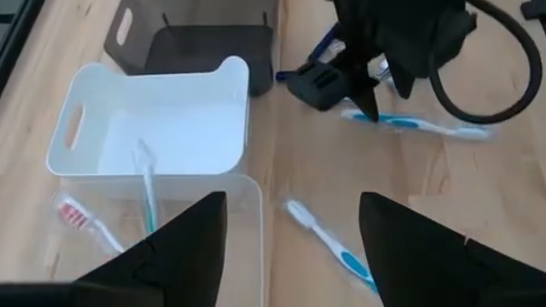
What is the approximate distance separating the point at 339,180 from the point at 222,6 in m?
0.281

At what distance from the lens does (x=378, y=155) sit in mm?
411

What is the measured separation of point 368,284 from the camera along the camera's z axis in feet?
1.128

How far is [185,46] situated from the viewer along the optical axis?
0.515 metres

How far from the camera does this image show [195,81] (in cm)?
42.7

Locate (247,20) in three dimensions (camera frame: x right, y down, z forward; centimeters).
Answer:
(-3.5, -18.2, 51.7)

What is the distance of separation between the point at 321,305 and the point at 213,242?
27.9cm

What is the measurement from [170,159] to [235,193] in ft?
0.327

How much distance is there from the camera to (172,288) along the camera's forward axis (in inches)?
2.47

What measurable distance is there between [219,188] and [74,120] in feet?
0.624

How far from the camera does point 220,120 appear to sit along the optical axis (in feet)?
1.458

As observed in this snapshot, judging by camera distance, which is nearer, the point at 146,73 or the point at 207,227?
the point at 207,227

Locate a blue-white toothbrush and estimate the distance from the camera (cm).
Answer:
[146,184], 33.1 cm

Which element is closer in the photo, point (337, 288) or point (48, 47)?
point (337, 288)

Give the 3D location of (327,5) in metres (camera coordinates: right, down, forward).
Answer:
(0.076, -0.207, 0.529)

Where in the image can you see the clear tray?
[235,282]

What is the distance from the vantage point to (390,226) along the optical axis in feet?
0.283

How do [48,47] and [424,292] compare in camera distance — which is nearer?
[424,292]

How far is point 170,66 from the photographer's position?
501 mm
